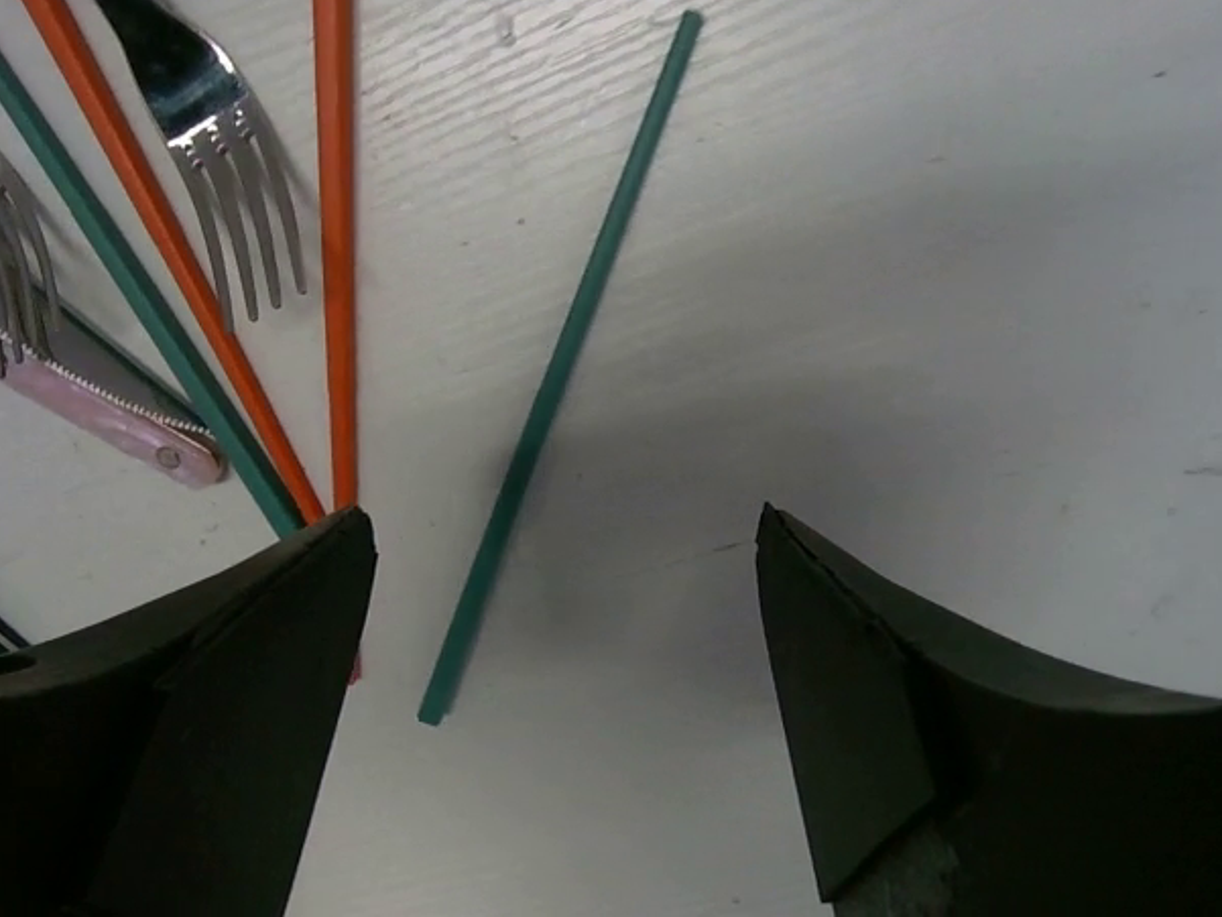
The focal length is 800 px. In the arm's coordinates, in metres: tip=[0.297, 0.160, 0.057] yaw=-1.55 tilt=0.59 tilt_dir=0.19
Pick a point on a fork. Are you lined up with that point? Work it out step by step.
Fork: at (202, 104)
Spot straight below the gripper: (595, 449)
Offset right in the picture: about -0.088 m
Offset up in the picture: about 0.079 m
Picture right, in the arm's axes = (cos(yaw), sin(yaw)) = (cos(-1.55), sin(-1.55)) = (0.021, -1.000)
Picture up, in the arm's axes = (-sin(yaw), cos(yaw)) = (1.000, 0.021)
Move = offset right * picture right + offset up * picture up = -0.088 * (0.021, -1.000) + 0.079 * (1.000, 0.021) = (0.077, 0.090) m
New position = tip + move = (0.297, 0.160) + (0.077, 0.090) = (0.374, 0.250) m
Distance to move = sqrt(0.077^2 + 0.090^2) = 0.118 m
Lined up (within 0.02 m)? 0.118 >= 0.02, so no
